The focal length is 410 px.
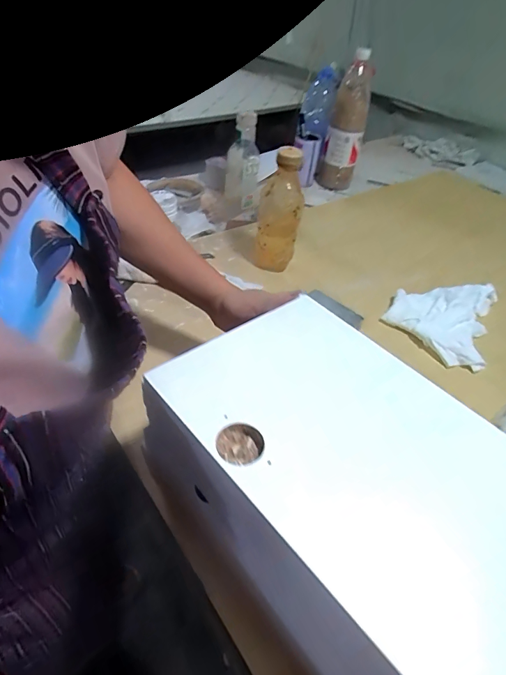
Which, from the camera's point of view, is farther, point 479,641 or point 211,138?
point 211,138

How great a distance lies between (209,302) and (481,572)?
36.9 cm

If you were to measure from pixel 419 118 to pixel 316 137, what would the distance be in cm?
61.1

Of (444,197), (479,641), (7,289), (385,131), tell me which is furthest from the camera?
(385,131)

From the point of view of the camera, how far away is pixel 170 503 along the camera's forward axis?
42.1 centimetres

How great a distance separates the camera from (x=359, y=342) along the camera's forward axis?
0.402 metres

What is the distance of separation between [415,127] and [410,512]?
1.419 meters

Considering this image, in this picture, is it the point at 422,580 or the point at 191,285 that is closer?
the point at 422,580

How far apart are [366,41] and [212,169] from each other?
966mm

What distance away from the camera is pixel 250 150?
892 millimetres

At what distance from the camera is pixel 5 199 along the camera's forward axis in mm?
235

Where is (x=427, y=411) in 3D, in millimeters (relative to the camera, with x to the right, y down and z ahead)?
(156, 66, 368)

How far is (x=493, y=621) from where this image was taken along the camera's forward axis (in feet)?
1.122

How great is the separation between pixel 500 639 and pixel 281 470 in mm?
232

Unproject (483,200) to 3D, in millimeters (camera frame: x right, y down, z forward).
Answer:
(616, -366, 1100)

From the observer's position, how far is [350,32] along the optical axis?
1.545 meters

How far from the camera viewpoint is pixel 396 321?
0.666 meters

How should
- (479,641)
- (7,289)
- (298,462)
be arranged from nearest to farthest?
(7,289) → (479,641) → (298,462)

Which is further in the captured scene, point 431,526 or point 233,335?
point 233,335

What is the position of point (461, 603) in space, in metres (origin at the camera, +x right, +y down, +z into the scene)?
(0.183, 0.233, 0.360)

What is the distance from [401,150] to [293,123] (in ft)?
2.011

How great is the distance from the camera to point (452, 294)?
0.712 m

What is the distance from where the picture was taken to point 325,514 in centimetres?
43.7
